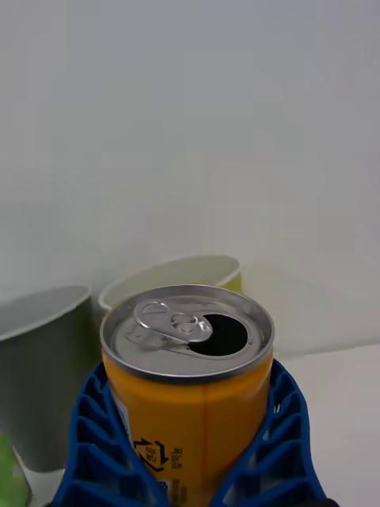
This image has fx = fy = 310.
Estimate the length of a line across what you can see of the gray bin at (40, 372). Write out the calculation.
Real span ≈ 27.9 cm
Edge pixels: (50, 289), (50, 471)
Span in the image = 471 - 289 = 182 px
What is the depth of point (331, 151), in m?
0.468
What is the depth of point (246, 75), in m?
0.452
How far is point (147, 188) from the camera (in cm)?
50.4
